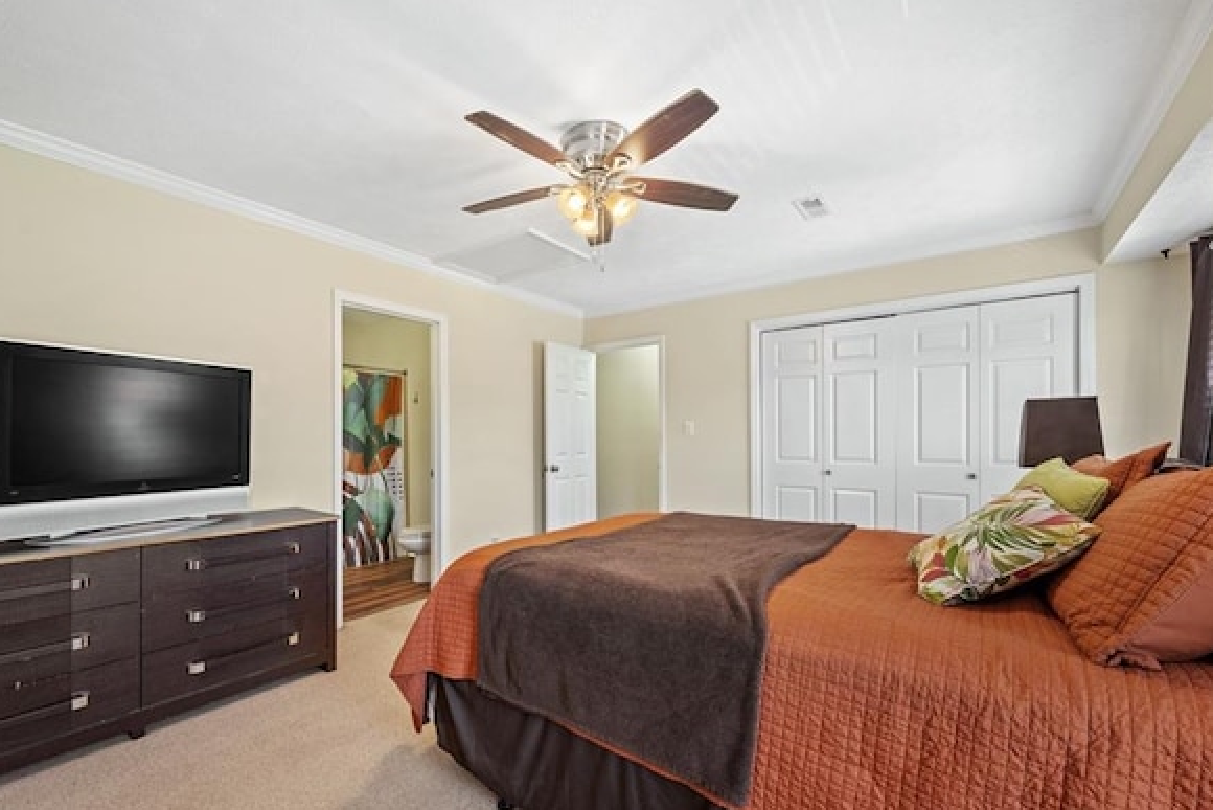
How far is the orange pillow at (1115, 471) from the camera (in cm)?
143.4
